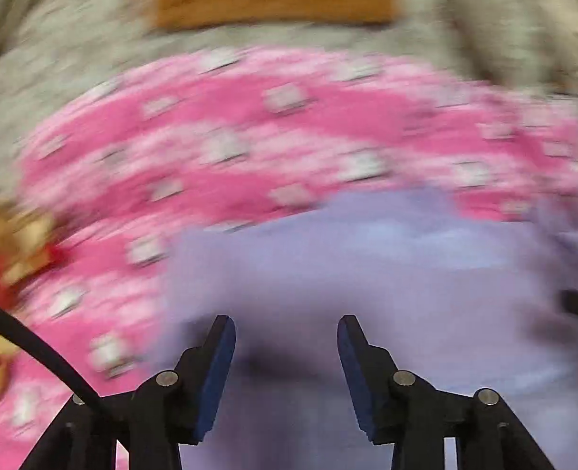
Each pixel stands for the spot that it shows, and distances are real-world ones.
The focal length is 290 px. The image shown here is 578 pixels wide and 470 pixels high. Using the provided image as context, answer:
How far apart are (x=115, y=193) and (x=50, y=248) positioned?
0.415ft

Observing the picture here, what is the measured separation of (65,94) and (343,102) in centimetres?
48.2

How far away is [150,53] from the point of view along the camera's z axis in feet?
1.197

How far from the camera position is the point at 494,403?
5.9cm

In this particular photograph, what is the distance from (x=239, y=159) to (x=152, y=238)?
5.95 inches

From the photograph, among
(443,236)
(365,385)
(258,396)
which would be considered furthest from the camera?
(443,236)

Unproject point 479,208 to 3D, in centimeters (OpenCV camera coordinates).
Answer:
(30.6, -4.5, 39.7)

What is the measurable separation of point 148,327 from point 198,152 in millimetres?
235

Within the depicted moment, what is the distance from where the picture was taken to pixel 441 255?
0.997ft

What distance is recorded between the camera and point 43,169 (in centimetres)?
32.0

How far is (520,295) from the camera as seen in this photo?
236mm

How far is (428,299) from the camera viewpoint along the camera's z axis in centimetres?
24.5

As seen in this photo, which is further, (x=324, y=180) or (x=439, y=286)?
(x=324, y=180)

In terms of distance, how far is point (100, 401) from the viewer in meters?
0.061

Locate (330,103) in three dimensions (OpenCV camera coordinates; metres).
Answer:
(0.058, -0.182, 0.375)

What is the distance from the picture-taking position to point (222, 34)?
0.365 meters

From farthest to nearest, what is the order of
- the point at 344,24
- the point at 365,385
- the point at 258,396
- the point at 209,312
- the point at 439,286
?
the point at 344,24
the point at 439,286
the point at 209,312
the point at 258,396
the point at 365,385

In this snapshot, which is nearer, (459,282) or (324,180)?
(459,282)

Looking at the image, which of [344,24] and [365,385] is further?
[344,24]

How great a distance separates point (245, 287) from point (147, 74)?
0.361 meters

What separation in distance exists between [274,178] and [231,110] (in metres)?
0.114

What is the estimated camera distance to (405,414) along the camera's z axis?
0.066 m

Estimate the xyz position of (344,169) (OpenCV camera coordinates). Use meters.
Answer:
(0.076, -0.090, 0.386)
